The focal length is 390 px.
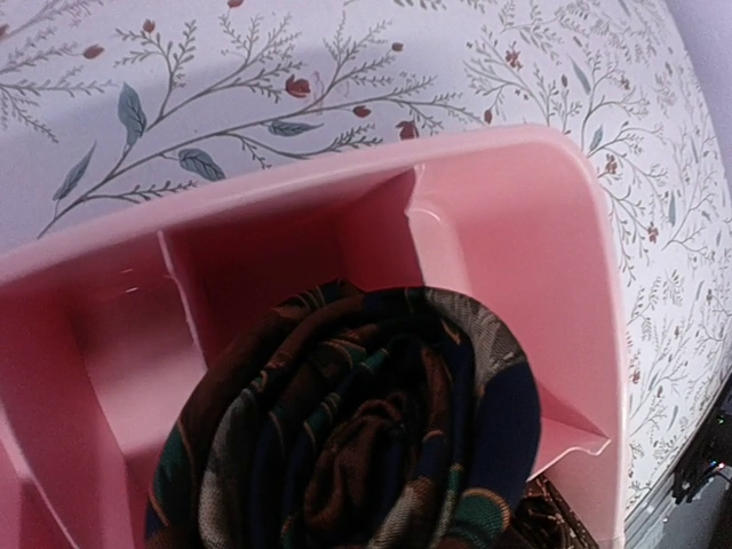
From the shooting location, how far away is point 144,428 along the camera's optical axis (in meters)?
0.136

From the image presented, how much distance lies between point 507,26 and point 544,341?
0.191 metres

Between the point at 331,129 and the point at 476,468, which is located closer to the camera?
the point at 476,468

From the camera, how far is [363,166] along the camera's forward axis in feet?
0.266

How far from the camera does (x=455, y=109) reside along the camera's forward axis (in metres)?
0.187

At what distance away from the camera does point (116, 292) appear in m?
0.131

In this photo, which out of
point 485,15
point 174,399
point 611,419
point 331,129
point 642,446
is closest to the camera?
point 611,419

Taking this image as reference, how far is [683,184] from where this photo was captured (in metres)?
0.282

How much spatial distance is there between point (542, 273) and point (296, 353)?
0.338 ft

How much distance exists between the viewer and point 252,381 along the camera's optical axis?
7.3 cm

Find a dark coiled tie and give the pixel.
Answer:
(353, 422)

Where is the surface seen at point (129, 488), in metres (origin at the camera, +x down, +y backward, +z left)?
(0.085, -0.116, 0.090)

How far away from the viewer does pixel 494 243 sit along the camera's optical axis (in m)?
0.161

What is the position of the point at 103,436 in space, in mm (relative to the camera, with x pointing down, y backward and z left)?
(65, -119, 101)

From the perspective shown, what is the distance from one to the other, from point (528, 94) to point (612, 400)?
0.582ft

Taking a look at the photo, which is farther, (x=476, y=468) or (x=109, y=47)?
(x=109, y=47)

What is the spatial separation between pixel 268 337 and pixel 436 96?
155 millimetres

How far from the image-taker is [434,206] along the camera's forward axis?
17.4cm
